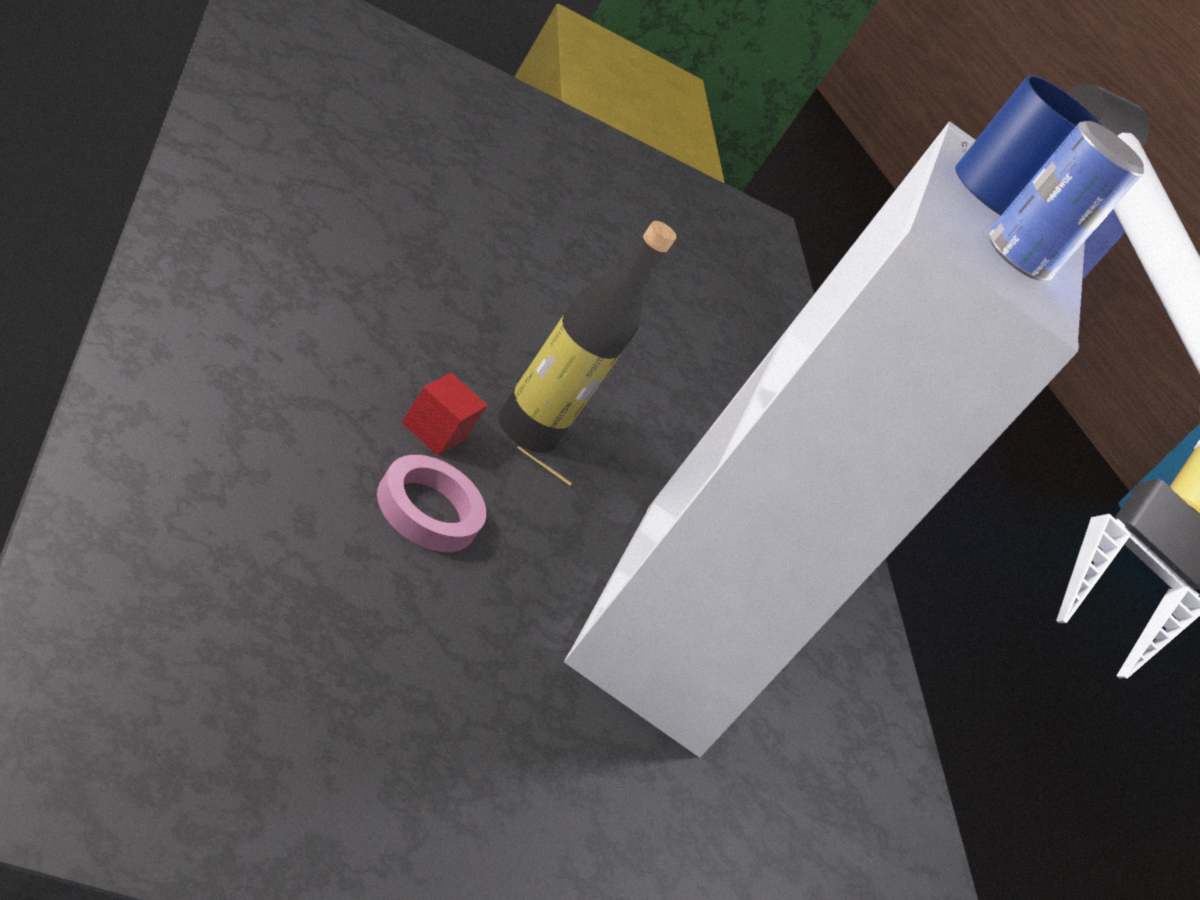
the can seen at x=1066, y=201 distance from viewpoint = 1.24 meters
z offset the cube seen at x=444, y=413 from the surface at x=808, y=547 = 0.25 meters
the surface at x=216, y=22 minus the bottle seen at x=582, y=348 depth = 0.41 meters
3D dist the surface at x=164, y=881 to the bottle seen at x=582, y=348 = 0.75 meters
